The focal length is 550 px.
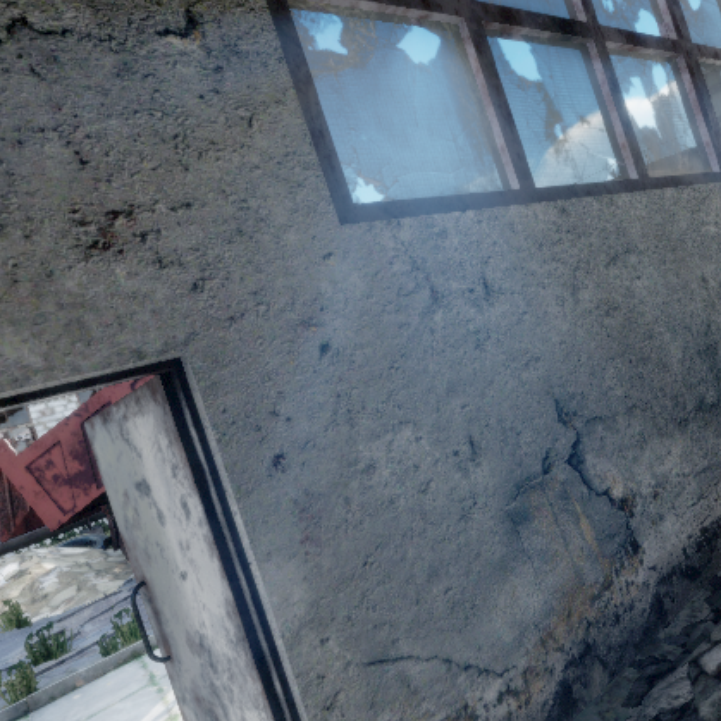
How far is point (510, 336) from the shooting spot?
2.87 metres

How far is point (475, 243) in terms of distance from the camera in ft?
9.47

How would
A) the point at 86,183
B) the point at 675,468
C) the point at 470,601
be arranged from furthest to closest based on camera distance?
the point at 675,468, the point at 470,601, the point at 86,183

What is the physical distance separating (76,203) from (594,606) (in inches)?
117

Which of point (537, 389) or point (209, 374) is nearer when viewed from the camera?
point (209, 374)

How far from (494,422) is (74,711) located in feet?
16.8

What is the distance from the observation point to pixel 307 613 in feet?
6.86

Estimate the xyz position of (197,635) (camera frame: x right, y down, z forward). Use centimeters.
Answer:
(-73, 126, 258)

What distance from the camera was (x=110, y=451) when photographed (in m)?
2.89

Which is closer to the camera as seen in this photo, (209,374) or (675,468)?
(209,374)

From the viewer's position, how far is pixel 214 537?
220 cm

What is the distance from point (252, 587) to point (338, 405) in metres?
0.77

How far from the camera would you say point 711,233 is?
4.12m

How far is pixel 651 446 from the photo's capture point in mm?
3244

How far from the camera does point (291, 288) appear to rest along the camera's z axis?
92.3 inches

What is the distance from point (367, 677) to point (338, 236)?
1.84m

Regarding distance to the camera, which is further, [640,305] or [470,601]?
[640,305]

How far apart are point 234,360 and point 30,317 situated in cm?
65

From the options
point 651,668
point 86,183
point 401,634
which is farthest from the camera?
point 651,668

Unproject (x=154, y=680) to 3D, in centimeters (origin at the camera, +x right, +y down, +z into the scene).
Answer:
(-191, 303, 537)

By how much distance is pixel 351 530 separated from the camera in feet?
7.35

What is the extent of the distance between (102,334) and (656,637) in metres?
3.19

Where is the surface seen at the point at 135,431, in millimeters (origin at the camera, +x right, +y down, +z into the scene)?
(-981, 319, 2573)
